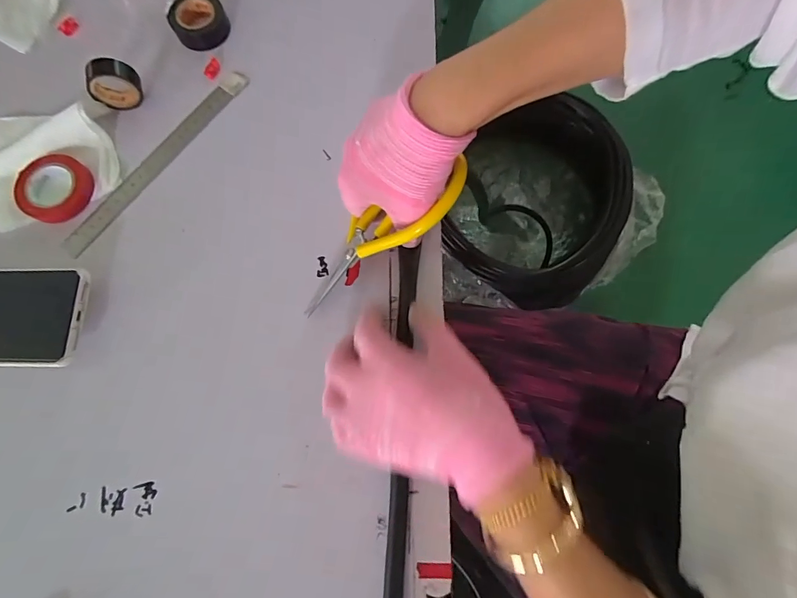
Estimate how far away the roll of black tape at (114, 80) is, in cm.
35.7
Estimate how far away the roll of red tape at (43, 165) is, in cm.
35.1
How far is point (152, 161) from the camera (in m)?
0.358
